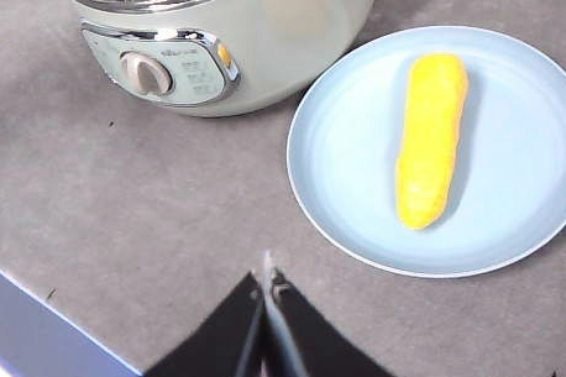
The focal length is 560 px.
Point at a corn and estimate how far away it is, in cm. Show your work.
Position in the image: (438, 76)
Edges: (404, 137), (456, 145)
Size in pixels = √((456 − 404)² + (145 − 137)²) = 53 px
True size ≈ 3.4 cm
Depth = focal length × true size ÷ size in pixels = 560 × 3.4 ÷ 53 = 35.9 cm
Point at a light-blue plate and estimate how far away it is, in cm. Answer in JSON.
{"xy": [525, 158], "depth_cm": 37.5}
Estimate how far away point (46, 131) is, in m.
0.519
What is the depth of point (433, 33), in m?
0.425
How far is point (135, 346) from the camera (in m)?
0.391
